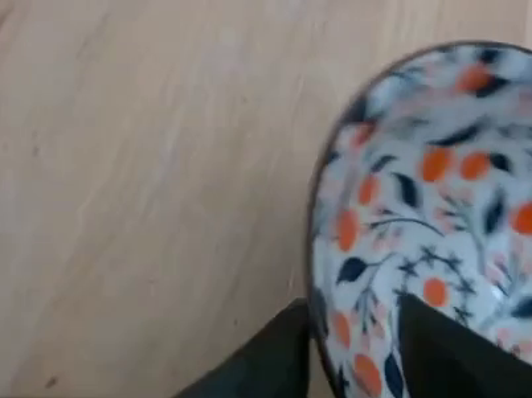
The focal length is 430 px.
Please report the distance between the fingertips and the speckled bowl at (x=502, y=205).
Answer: Close to 2.4 in.
